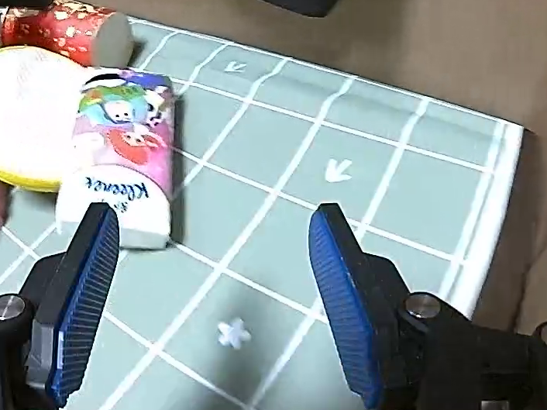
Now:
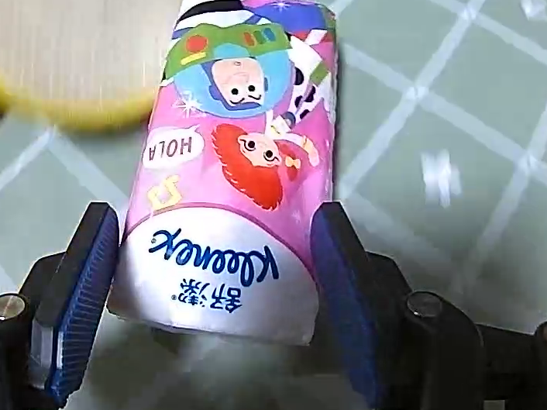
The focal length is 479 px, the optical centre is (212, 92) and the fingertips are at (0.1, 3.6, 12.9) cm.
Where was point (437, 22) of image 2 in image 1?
[249, 202]
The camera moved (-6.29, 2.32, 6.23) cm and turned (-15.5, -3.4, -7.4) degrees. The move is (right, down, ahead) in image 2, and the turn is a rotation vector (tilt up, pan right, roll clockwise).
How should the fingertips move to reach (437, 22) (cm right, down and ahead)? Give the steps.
Same point in image 1: (249, 202)
Lens distortion: too large to triangulate
Depth ≈ 17.6 cm
Right of the camera ≈ 9.1 cm
Down from the camera ≈ -2.8 cm
Offset = (right, down, depth) - fingertips = (9.1, -2.8, 17.6) - (0.1, 3.6, 12.9) = (9.0, -6.4, 4.7) cm
Between the fingers? no
